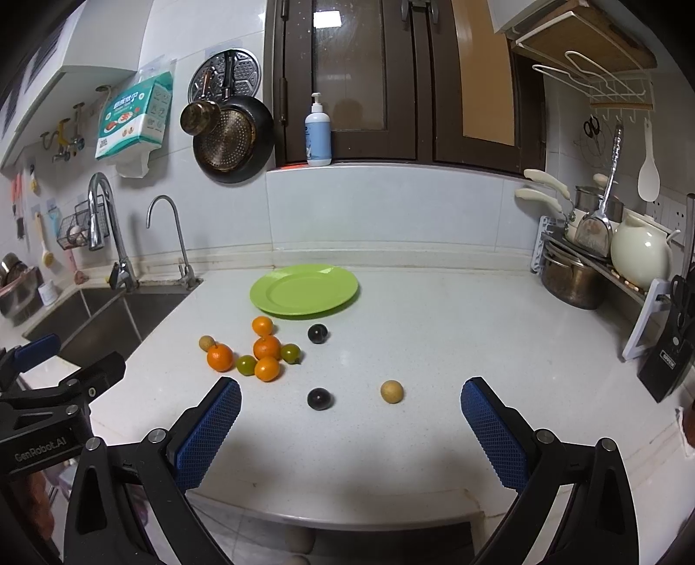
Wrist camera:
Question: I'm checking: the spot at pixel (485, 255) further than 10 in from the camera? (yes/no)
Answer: yes

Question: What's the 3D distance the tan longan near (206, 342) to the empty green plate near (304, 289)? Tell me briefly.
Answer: Somewhere around 9.3 in.

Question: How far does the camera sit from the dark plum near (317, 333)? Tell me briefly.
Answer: I'd estimate 15.3 in.

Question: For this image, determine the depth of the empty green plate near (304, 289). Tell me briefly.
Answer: It's roughly 21.5 in from the lens.

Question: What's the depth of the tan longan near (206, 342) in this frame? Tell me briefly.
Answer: I'd say 14.5 in.

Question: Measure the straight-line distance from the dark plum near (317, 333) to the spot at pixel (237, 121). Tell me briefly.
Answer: It comes to 19.5 in.

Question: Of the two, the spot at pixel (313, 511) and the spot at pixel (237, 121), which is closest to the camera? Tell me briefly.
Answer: The spot at pixel (313, 511).

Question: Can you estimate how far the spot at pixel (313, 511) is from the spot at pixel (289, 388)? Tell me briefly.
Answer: approx 6.4 in

